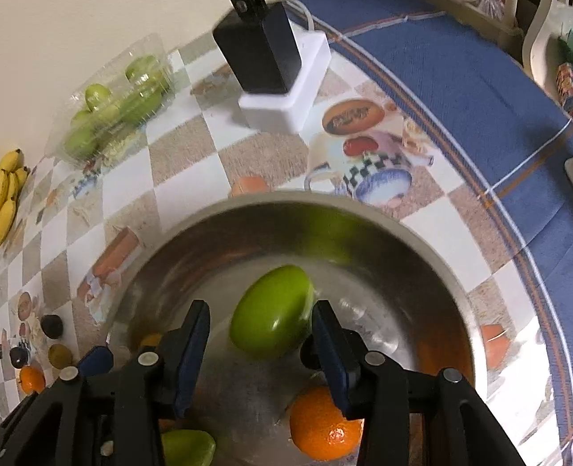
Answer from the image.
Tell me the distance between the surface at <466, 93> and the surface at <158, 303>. Somewhere around 307 mm.
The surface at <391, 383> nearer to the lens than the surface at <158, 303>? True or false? true
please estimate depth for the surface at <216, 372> 153 mm or so.
